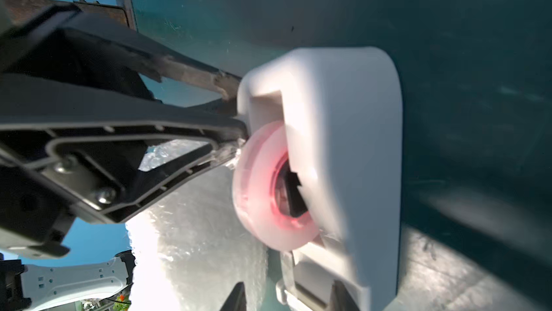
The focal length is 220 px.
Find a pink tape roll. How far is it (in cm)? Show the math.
Position in the image: (284, 232)
Edges: (250, 138), (287, 250)
Size in the image = √((287 − 250)² + (250 − 138)²) = 118 px
True size ≈ 4.5 cm
Distance = focal length × true size / size in the image = 220 × 4.5 / 118 = 8.4 cm
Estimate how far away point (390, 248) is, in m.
0.10
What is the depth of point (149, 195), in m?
0.11
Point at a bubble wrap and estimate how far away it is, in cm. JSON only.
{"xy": [196, 251], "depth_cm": 14.6}
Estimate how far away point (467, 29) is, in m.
0.07
